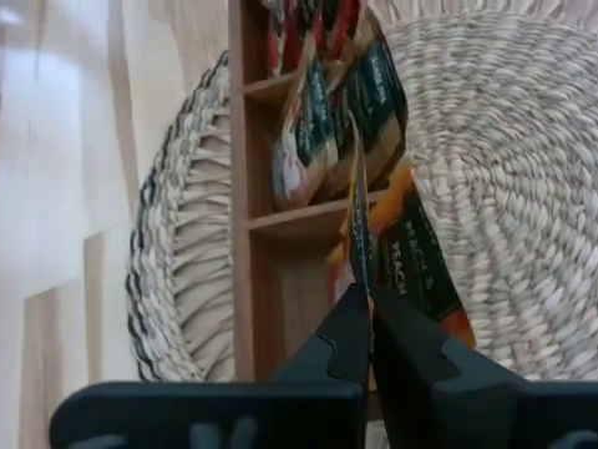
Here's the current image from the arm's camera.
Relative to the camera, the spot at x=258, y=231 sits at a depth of 17.9 centimeters.
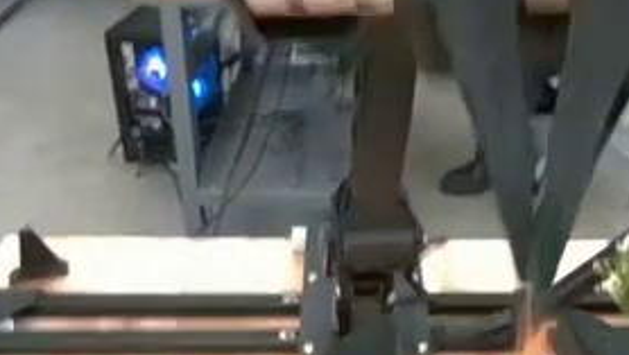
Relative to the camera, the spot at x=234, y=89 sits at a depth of 286.9 centimeters.
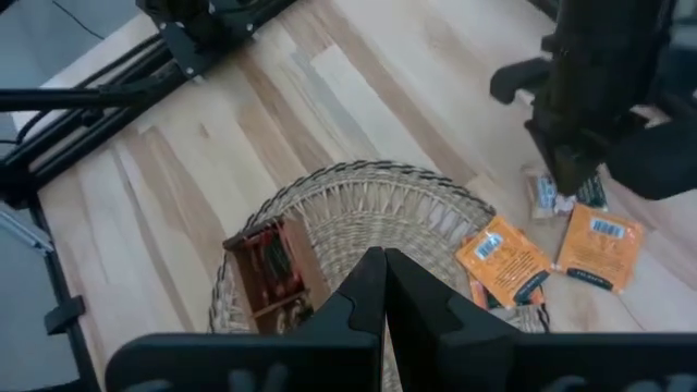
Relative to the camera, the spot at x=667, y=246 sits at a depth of 34.6 centimeters.
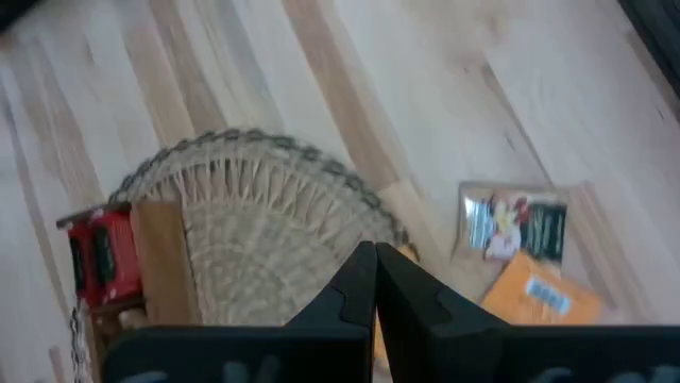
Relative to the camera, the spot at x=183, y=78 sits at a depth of 34.5 centimeters.
